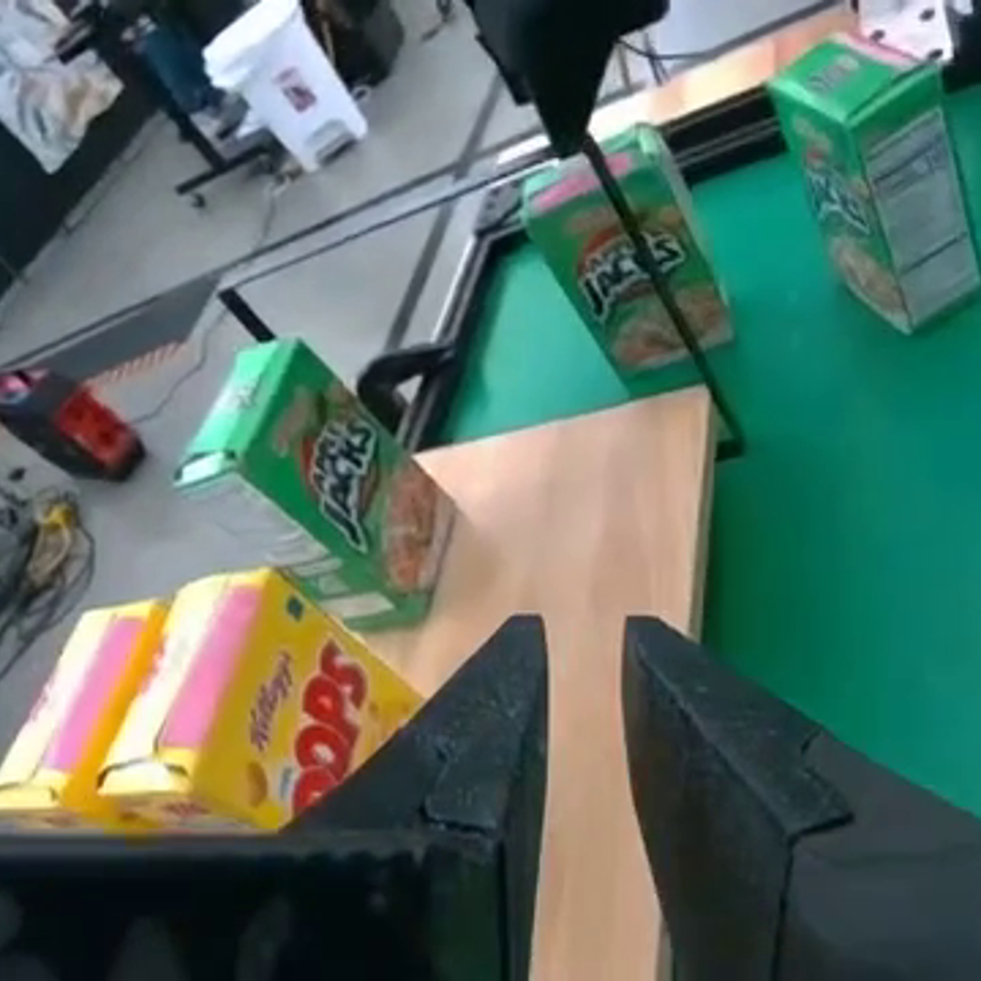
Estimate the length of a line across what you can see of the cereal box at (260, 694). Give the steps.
True size: about 8.0 cm
Endpoints: (153, 818), (328, 617)
Size in the image = sqrt((328 - 153)^2 + (818 - 617)^2) = 267 px
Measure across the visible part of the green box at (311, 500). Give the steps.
True size: about 13.1 cm
Endpoints: (215, 400), (420, 614)
Size in the image = sqrt((420 - 215)^2 + (614 - 400)^2) = 296 px
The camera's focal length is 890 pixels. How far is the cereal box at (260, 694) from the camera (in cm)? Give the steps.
Distance from the camera = focal length * true size / size in the image = 890 * 8.0 / 267 = 26.7 cm
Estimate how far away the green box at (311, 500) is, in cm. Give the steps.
Distance from the camera = focal length * true size / size in the image = 890 * 13.1 / 296 = 39.4 cm
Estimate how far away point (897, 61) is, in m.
0.355
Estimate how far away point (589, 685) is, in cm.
34.1
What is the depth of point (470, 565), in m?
0.419
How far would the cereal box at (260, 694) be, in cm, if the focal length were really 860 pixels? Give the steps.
Distance from the camera = focal length * true size / size in the image = 860 * 8.0 / 267 = 25.8 cm
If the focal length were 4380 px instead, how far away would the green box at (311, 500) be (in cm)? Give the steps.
Distance from the camera = focal length * true size / size in the image = 4380 * 13.1 / 296 = 193.8 cm
